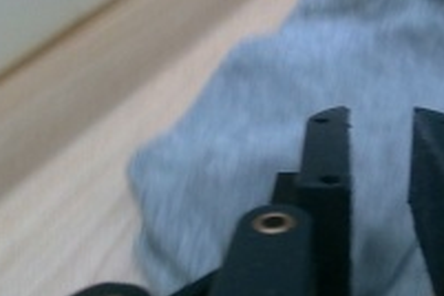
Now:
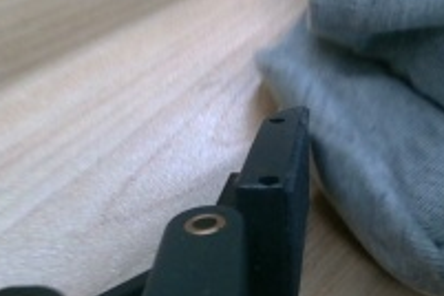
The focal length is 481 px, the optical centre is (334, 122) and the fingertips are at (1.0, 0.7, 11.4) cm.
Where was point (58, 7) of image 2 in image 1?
[40, 118]
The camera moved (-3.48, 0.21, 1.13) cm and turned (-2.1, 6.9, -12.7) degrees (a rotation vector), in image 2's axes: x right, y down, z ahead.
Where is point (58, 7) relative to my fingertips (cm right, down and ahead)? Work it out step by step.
In image 1: (40, 118)
Lens distortion: small
With the camera's turn undone = (40, 118) rotated by (2.1, -6.9, 12.7) degrees = (-36, 22)
Parallax in x = -36 - 58 = -94 px
Pixels from centre = -36 - 334 = -370 px
Depth = (focal length * move right - pixels from centre * move ahead) / parallax = (481 * (-3.48) - (-370) * 1.13) / (-94) = (-1673.88 - (-418.1)) / (-94) = -1255.78 / (-94) = 13.4 cm
Right of the camera = (x - centre x) * depth / focal length = (58 - 334) * 13.4 / 481 = -7.7 cm
Down from the camera = (y - centre y) * depth / focal length = (7 - 122) * 13.4 / 481 = -3.2 cm
Offset = (right, down, depth) - fingertips = (-7.7, -3.2, 13.4) - (1.0, 0.7, 11.4) = (-8.7, -3.9, 2.0) cm
Is that point where the fingertips would close? no
